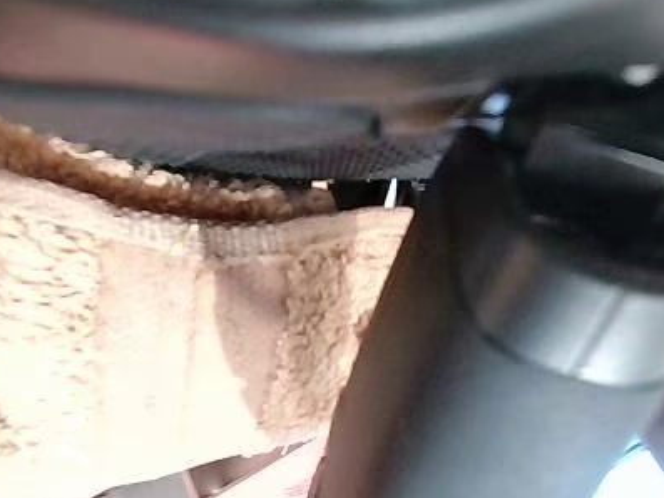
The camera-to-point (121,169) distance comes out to 3.3 in.
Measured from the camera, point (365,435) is 2.9 in away.
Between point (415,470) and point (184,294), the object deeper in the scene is point (184,294).
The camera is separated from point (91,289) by 3.4 in.
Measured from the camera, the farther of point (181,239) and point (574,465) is point (181,239).
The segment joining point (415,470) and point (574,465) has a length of 0.8 in.
